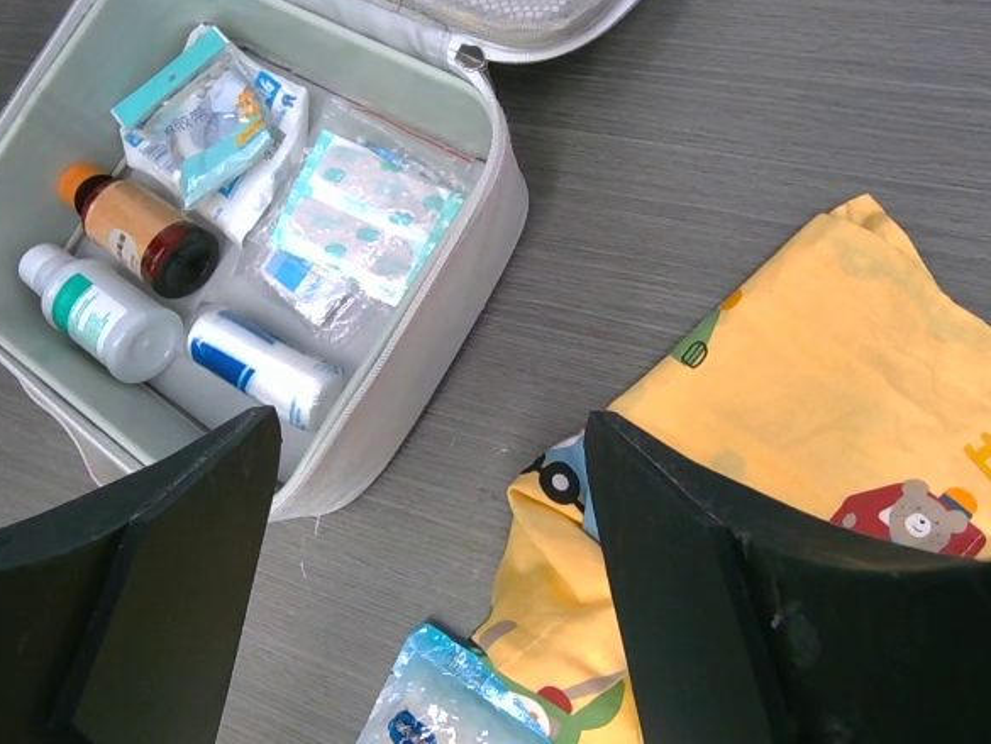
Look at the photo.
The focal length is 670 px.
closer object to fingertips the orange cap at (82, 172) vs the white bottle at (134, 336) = white bottle
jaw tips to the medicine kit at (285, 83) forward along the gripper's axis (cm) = 27.4
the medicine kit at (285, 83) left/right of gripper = left
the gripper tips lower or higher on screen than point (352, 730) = higher
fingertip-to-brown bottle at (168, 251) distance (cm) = 25.4
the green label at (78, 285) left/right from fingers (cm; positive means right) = -19.2
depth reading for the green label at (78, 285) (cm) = 35.6
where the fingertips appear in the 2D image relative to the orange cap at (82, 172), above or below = below
